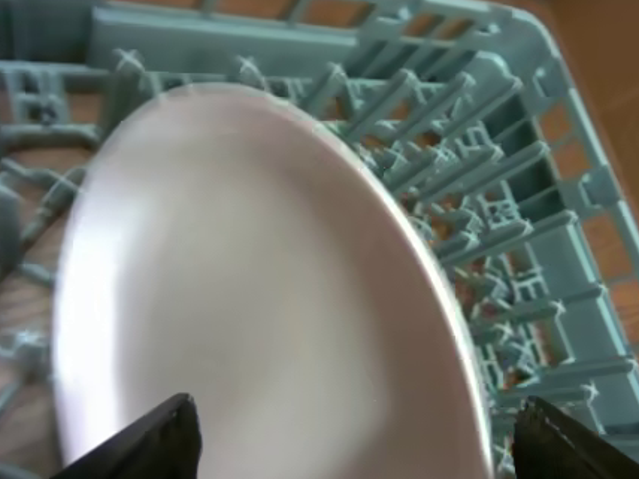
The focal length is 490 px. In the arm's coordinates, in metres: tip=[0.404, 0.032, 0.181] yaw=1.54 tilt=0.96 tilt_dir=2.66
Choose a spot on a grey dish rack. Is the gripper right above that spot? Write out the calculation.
Grey dish rack: at (584, 276)
Where the gripper would land: (244, 429)
Gap right in the picture ≈ 0.277 m
Gap up in the picture ≈ 0.117 m
Picture right, in the arm's axes = (cos(yaw), sin(yaw)) = (cos(1.54), sin(1.54)) = (0.031, 1.000)
Picture up, in the arm's axes = (-sin(yaw), cos(yaw)) = (-1.000, 0.031)
Move = gap right * picture right + gap up * picture up = 0.277 * (0.031, 1.000) + 0.117 * (-1.000, 0.031) = (-0.108, 0.281) m
New position = tip + move = (0.404, 0.032) + (-0.108, 0.281) = (0.296, 0.313) m
Length of the move = sqrt((-0.108)^2 + 0.281^2) = 0.301 m
Lined up (within 0.02 m)? 0.301 >= 0.02, so no
